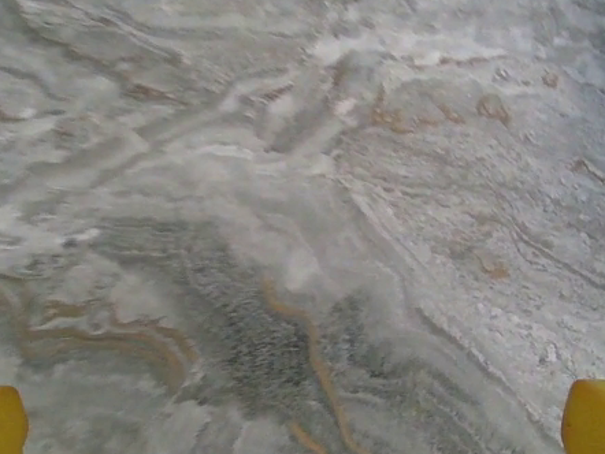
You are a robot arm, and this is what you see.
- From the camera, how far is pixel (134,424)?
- The camera is 152 mm from pixel (134,424).
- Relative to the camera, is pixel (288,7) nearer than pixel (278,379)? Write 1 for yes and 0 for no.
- 0
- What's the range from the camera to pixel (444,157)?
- Pixel (444,157) sits about 208 mm away.
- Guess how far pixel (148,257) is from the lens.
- Roughly 178 mm.
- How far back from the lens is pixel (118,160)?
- Approximately 197 mm.
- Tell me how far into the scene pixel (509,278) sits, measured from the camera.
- That's 184 mm.
